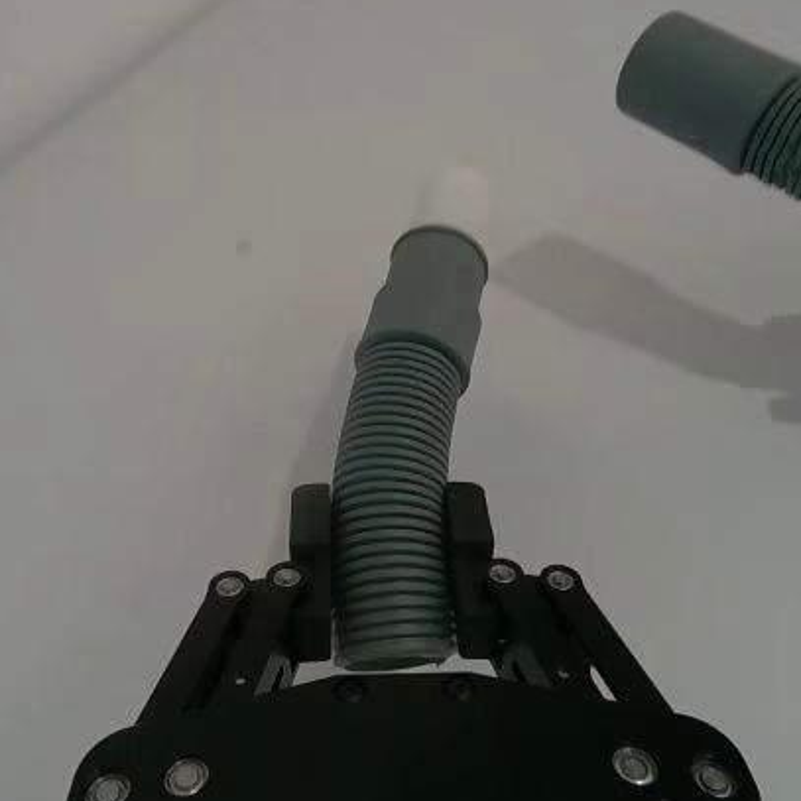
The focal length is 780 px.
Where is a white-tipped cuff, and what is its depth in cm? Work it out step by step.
Pixel: (428, 308)
Endpoints: (390, 253), (484, 282)
Size in the image = √((484 - 390)² + (282 - 253)²) = 98 px
Real size ≈ 2.2 cm
Depth = focal length · real size / size in the image = 780 · 2.2 / 98 = 17.5 cm
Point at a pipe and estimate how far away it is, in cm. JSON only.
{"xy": [400, 463], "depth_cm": 14.6}
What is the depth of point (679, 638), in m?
0.167
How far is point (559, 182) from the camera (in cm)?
27.3
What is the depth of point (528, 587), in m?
0.134
